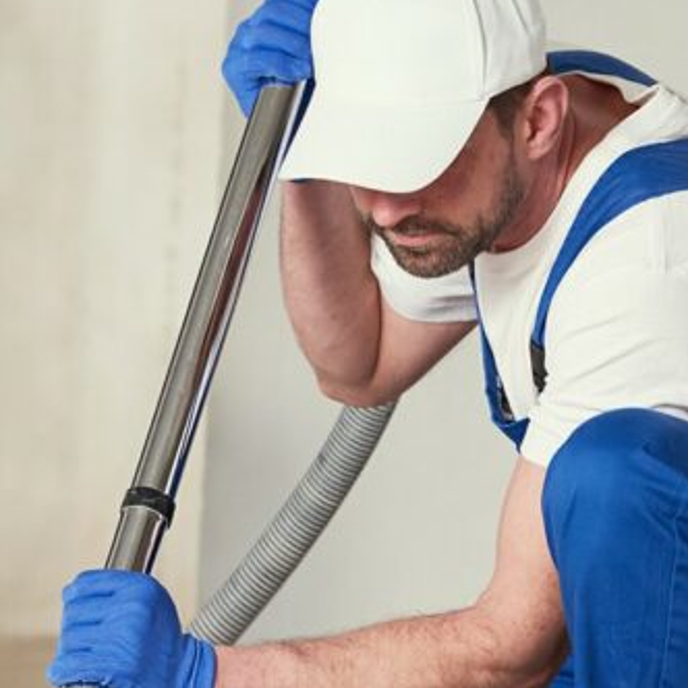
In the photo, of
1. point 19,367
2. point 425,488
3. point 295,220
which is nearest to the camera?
point 295,220

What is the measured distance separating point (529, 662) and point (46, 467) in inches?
167

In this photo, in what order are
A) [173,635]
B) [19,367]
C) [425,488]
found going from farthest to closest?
[19,367]
[425,488]
[173,635]

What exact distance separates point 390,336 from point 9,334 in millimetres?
3363

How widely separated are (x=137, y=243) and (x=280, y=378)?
6.17 ft

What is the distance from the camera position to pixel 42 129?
8.14 metres

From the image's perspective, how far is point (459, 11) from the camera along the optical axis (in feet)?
13.2

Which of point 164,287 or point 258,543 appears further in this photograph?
point 164,287

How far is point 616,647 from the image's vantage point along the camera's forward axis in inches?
153

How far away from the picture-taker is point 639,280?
152 inches

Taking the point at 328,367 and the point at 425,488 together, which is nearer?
the point at 328,367

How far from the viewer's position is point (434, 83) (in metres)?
3.99

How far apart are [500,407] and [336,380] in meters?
0.39

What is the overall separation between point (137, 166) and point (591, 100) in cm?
397

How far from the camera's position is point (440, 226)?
13.3 feet

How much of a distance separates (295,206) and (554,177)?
0.50 metres

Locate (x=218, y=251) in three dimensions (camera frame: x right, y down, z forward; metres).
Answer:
(-0.10, -0.07, 4.38)

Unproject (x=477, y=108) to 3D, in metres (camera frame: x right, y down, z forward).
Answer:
(0.10, -0.17, 3.99)

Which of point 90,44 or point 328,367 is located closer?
point 328,367

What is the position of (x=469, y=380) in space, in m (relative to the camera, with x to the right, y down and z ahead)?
(0.14, 0.04, 6.14)

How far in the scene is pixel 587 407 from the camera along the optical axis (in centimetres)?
394

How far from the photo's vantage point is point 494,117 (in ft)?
13.3

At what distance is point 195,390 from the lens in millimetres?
4253
